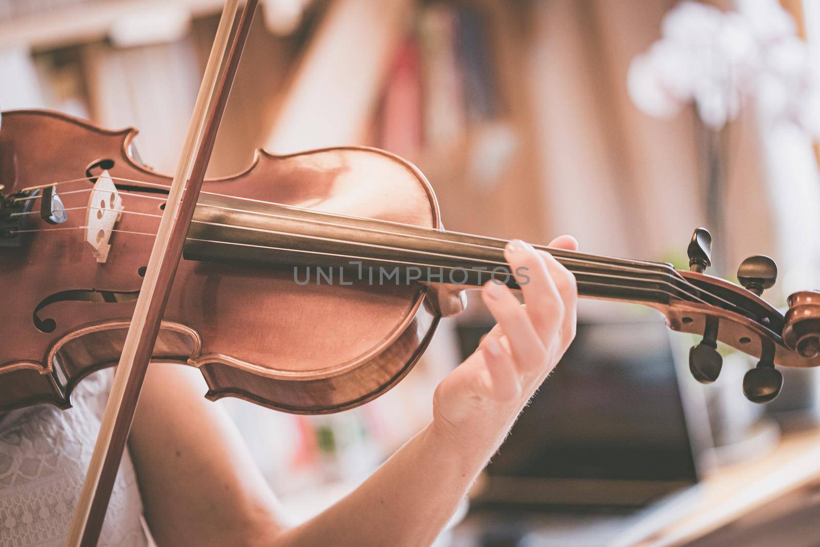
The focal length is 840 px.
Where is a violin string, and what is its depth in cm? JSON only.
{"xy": [379, 231], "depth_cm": 40.4}
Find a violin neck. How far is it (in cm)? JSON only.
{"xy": [393, 254], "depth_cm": 39.6}
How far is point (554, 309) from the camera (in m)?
0.36
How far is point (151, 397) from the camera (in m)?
0.48
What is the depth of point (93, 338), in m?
0.41
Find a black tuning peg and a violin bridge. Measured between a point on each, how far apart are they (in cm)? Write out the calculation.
Black tuning peg: pixel (706, 355), depth ≈ 40.0 cm
Violin bridge: pixel (102, 216), depth ≈ 42.7 cm
Gap across the image ≈ 30.6 cm
Depth gap = 42.7 − 40.0 = 2.7 cm
Distance = √(gap across the image² + depth gap²) = √(30.6² + 2.7²) = 30.7 cm
